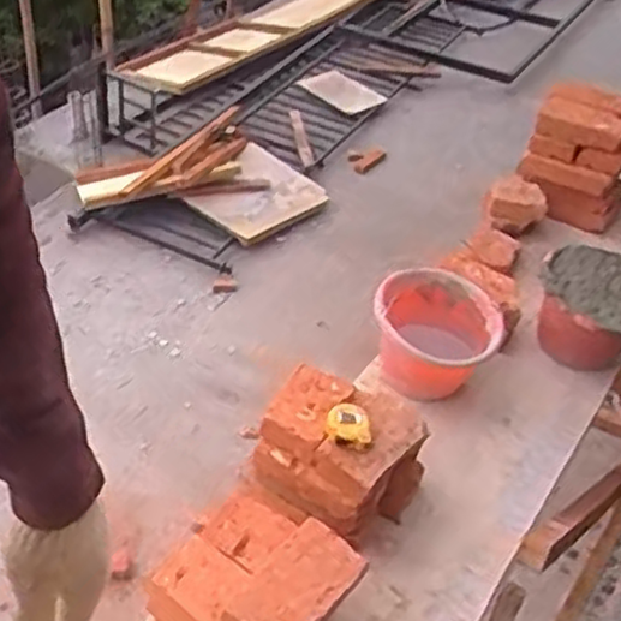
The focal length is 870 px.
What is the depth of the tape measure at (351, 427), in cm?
131.8
